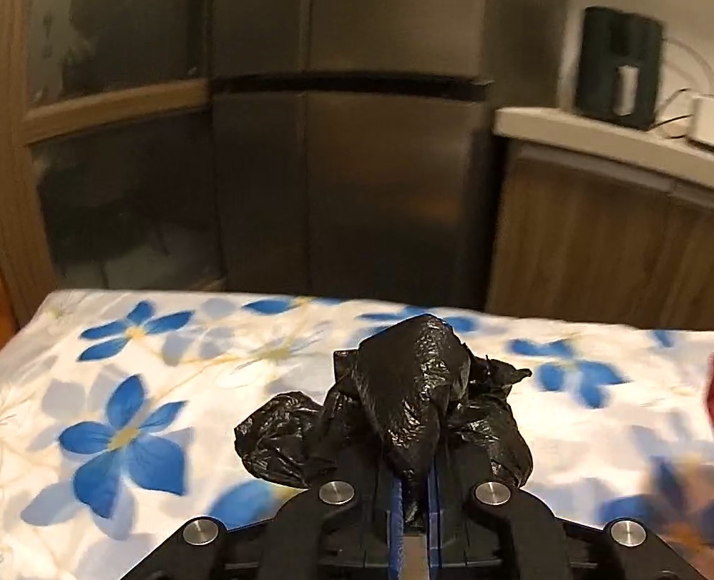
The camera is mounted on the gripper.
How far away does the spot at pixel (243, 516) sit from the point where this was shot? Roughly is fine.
The spot at pixel (243, 516) sits about 19 cm away.
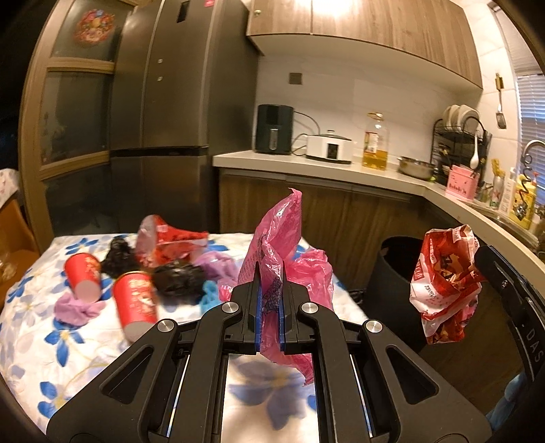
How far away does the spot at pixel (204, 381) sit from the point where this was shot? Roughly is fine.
The spot at pixel (204, 381) sits about 4 cm away.
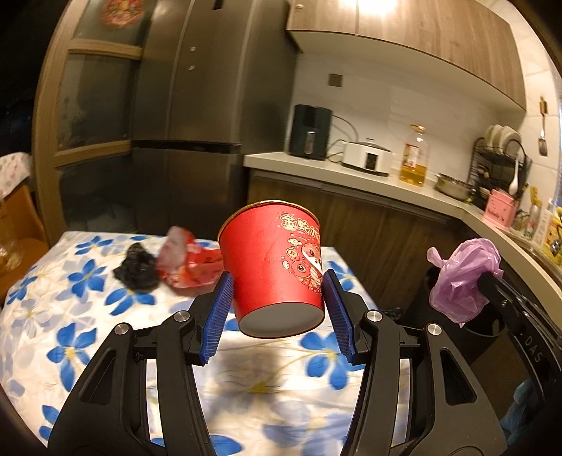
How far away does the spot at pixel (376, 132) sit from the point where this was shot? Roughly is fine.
The spot at pixel (376, 132) sits about 115 cm away.
